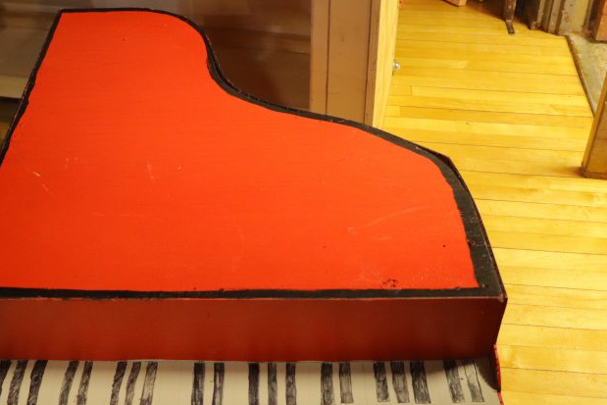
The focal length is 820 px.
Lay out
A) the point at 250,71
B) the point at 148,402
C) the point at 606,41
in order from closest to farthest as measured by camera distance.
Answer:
the point at 148,402 → the point at 250,71 → the point at 606,41

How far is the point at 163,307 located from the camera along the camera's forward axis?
1.21m

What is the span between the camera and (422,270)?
1.26 metres

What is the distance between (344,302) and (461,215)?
0.28 meters

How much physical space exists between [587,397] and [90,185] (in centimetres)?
120

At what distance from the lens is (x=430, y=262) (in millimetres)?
1278

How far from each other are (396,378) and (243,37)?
1.88 metres

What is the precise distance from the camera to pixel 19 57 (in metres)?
2.80

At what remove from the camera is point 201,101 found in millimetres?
1620

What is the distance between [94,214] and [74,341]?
0.21 metres

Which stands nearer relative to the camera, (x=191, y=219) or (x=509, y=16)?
(x=191, y=219)

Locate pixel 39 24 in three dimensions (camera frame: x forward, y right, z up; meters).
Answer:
(3.01, -0.98, 0.67)

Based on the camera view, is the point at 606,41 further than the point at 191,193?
Yes

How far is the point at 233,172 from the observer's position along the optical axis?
1.43 metres

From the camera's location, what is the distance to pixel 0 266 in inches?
49.0

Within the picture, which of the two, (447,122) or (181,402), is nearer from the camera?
(181,402)

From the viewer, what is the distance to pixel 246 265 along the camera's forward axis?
4.11ft

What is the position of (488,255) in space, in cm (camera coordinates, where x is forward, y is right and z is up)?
(129, 28, -8)

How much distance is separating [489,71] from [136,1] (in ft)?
4.40

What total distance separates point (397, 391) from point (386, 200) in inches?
12.4

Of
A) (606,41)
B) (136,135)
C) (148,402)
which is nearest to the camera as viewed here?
(148,402)

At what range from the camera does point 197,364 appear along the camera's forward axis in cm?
130

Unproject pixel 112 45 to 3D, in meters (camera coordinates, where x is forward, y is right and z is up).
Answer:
(1.84, -0.43, 0.36)
